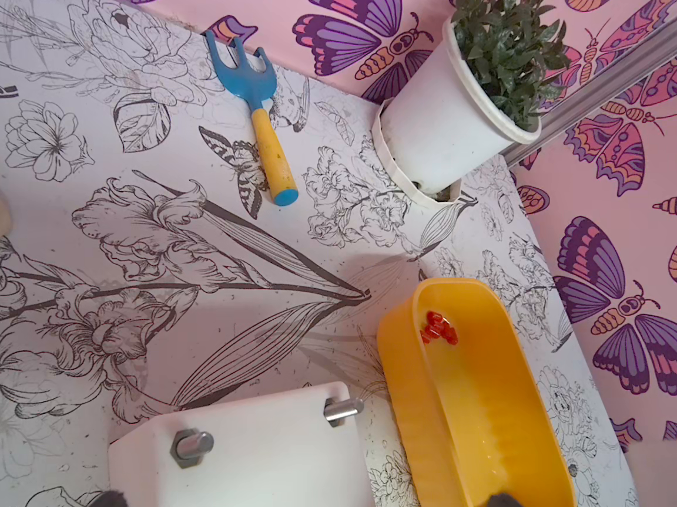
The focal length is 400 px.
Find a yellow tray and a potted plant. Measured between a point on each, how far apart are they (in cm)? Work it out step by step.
Yellow tray: at (471, 418), depth ≈ 44.4 cm
Potted plant: at (463, 110), depth ≈ 43.7 cm
Difference in the image plane ≈ 32.2 cm
Depth difference = 44.4 − 43.7 = 0.7 cm
Distance = √(difference in the image plane² + depth difference²) = √(32.2² + 0.7²) = 32.2 cm
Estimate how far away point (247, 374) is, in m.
0.312
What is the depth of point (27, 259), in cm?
25.5
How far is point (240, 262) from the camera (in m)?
0.347
